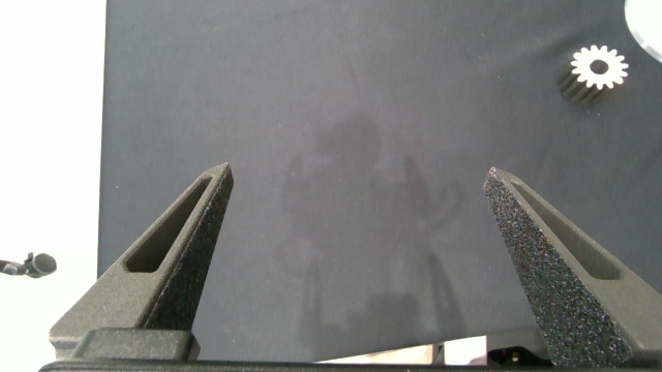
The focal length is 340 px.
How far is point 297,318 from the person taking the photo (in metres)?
0.285

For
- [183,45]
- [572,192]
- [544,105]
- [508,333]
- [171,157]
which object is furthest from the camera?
[183,45]

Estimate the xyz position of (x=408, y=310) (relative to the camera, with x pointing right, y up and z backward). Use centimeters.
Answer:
(6.3, -10.2, -27.4)

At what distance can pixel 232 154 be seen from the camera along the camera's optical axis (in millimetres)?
333

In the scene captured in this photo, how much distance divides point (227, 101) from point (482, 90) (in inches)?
9.98

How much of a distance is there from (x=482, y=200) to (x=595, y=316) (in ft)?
0.755

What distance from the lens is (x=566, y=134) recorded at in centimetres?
29.3

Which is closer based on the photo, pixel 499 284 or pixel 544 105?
pixel 499 284

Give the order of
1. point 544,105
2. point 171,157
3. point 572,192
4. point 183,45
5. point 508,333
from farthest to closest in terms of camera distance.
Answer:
point 183,45
point 171,157
point 544,105
point 572,192
point 508,333

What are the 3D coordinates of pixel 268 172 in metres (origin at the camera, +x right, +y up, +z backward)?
(-0.060, 0.013, -0.323)

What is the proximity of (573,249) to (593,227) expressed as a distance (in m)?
0.236

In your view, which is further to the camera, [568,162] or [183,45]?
[183,45]

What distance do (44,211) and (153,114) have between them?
0.150 metres

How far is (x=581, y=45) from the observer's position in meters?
0.310

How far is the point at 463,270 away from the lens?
0.907 ft

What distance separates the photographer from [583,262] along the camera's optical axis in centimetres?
8.8

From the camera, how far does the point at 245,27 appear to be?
37.1 cm

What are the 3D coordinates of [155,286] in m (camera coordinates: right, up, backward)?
(-0.038, -0.022, -0.073)

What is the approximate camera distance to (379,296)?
28.1 centimetres

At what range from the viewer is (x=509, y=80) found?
0.313 m

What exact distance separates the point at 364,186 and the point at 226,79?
19.0cm

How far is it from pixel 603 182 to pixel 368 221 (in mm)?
199

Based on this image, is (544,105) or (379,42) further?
(379,42)
